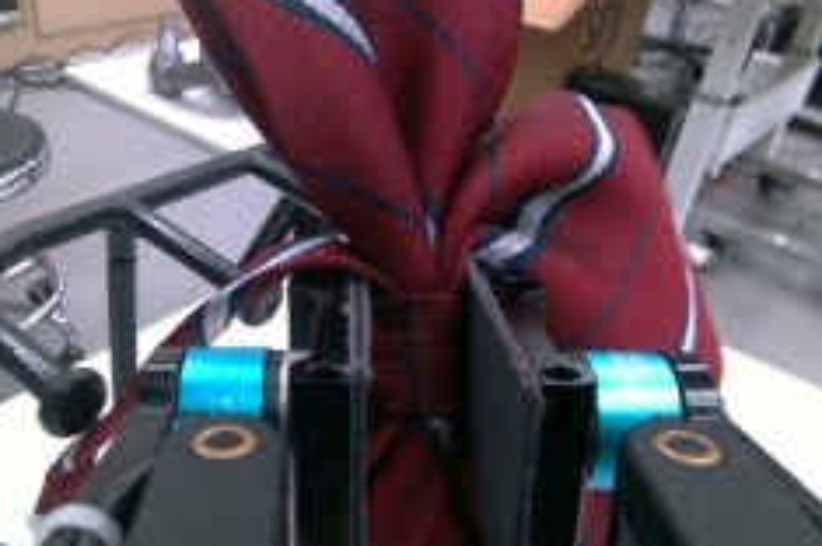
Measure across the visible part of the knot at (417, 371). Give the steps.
Real size ≈ 1.6 cm
Endpoints: (417, 295), (417, 414)
Size in the image = 414 - 295 = 119 px
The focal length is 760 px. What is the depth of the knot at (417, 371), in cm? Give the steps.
Depth = focal length * real size / size in the image = 760 * 1.6 / 119 = 10.2 cm
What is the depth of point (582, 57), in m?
2.074
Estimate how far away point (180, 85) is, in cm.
237.7
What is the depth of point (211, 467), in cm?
6.8
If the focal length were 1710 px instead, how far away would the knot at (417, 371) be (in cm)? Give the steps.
Depth = focal length * real size / size in the image = 1710 * 1.6 / 119 = 23.0 cm
